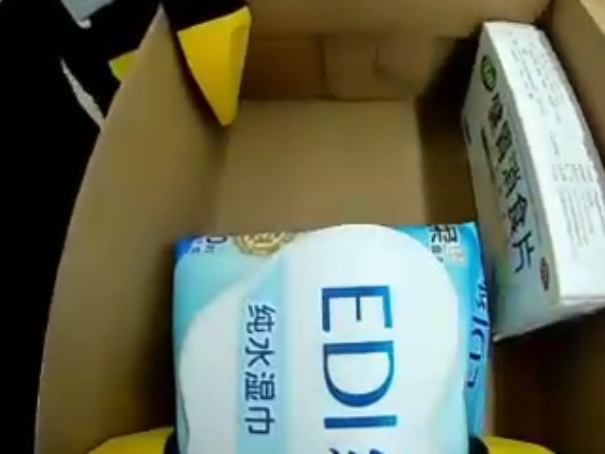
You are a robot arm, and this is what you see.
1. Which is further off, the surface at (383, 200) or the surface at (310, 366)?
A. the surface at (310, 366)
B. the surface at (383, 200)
B
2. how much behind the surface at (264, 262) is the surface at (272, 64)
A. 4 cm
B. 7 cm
B
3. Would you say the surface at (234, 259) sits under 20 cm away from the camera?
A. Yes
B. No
A
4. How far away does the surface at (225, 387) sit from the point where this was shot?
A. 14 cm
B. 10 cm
B
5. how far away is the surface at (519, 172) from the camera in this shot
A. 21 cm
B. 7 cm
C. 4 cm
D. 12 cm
D
